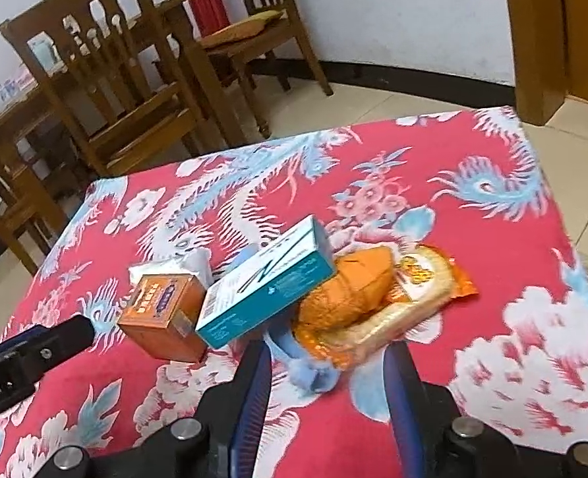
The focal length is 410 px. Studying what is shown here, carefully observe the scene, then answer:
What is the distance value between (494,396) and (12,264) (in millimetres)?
2496

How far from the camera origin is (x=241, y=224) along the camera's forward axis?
36.1cm

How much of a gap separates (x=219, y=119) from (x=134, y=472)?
1.454 m

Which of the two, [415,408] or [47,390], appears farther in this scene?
[47,390]

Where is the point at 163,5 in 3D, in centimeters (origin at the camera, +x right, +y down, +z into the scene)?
(-41.7, -71.6, 105.6)

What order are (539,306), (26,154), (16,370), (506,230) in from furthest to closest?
(26,154)
(506,230)
(539,306)
(16,370)

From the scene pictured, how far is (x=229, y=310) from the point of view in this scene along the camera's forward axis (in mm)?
224

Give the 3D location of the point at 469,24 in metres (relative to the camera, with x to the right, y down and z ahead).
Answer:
(0.574, -0.735, 1.139)

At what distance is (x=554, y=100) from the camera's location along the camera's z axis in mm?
1155

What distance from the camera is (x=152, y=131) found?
3.682ft

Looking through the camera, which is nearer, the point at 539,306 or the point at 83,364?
the point at 539,306

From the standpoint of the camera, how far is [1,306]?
1685 mm

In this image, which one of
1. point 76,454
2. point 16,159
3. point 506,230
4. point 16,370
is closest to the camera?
point 76,454

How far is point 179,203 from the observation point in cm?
43.0

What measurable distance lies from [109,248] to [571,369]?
43.8cm

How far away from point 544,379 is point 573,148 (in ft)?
3.926

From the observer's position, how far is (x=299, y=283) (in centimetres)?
21.7

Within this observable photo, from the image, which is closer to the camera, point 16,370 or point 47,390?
point 16,370

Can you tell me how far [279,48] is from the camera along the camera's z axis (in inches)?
79.55

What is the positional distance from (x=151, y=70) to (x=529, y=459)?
1.309m

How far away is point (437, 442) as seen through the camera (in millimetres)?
73

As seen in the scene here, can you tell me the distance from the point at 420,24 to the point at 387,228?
133.7 centimetres

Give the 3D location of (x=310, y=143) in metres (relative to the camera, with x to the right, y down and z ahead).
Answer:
(0.017, -0.102, 0.423)
